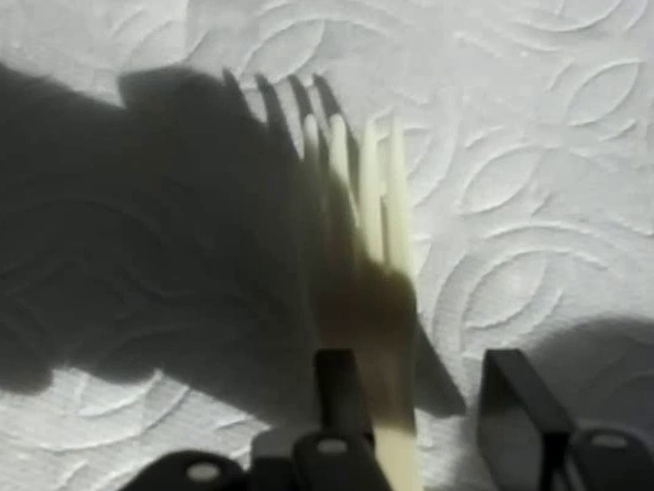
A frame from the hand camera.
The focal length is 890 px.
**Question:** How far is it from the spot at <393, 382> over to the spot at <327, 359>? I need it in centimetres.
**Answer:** roughly 2 centimetres

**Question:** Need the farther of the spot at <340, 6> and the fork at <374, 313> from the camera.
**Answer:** The spot at <340, 6>.

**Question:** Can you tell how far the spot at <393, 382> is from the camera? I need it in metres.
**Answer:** About 0.18 metres from the camera.

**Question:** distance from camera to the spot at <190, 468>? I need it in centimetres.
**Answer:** 12 centimetres.

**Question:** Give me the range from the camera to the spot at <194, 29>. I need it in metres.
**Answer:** Estimated at 0.21 metres.

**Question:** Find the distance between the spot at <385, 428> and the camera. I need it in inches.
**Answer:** 7 inches, roughly.

